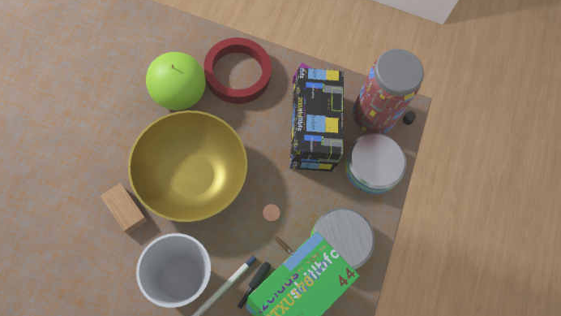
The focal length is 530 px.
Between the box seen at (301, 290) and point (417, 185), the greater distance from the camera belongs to point (417, 185).
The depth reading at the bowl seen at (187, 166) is 30 in.
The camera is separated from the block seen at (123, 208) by 28 in.
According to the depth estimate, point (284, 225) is 29 in from the camera.
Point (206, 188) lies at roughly 29 in from the camera.
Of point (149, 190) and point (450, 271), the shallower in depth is point (149, 190).
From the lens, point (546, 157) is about 73 in away.
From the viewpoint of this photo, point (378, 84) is 27 in away.
